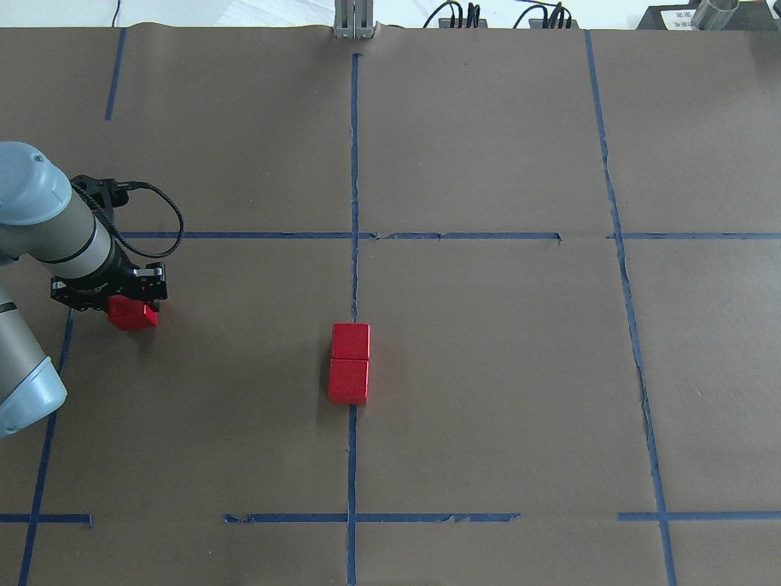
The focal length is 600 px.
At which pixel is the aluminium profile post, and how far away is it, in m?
(353, 19), 0.992 m
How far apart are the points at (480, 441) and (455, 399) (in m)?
0.064
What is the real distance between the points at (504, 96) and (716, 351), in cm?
51.0
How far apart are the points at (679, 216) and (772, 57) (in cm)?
38.0
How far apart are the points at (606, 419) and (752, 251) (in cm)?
35.9
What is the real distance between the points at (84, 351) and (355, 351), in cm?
38.1
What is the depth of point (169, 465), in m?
0.777
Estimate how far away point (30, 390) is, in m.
0.552
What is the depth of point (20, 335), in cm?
56.1
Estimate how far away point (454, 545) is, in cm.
74.2
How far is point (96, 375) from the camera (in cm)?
82.1
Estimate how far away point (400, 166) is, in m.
0.943
